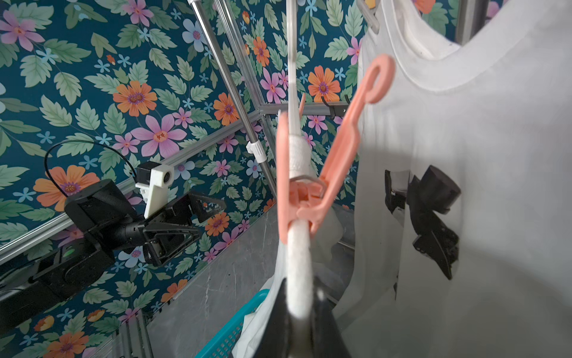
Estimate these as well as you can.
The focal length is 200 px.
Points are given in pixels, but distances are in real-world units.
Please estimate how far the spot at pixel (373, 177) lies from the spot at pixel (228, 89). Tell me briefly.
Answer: ~34 centimeters
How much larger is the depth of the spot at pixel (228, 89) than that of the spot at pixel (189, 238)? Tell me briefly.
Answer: Around 6 centimeters deeper.
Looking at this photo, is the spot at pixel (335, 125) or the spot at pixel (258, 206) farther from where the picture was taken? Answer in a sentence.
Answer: The spot at pixel (258, 206) is more distant.
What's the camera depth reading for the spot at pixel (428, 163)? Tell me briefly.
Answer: 20 centimeters, roughly.
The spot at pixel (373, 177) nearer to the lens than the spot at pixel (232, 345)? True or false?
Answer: True
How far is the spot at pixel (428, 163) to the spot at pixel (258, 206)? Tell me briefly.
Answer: Somewhere around 86 centimeters.
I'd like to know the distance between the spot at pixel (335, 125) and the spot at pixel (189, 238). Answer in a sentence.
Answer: They're about 50 centimeters apart.
